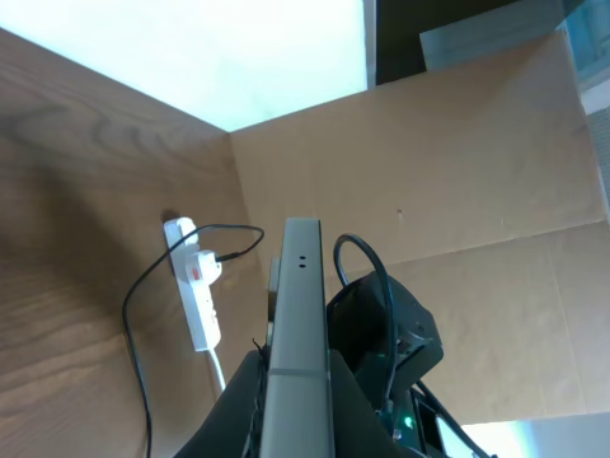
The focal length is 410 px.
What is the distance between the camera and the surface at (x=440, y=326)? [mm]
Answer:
Close to 954 mm.
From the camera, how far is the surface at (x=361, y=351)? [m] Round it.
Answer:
The camera is 0.26 m from the surface at (x=361, y=351).
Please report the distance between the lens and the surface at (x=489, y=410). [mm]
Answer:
Somewhere near 937 mm.
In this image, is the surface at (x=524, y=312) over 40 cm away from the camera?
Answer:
Yes
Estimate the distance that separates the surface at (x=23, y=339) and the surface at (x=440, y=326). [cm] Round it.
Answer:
Looks like 83 cm.
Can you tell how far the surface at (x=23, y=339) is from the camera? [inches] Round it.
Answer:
Close to 13 in.
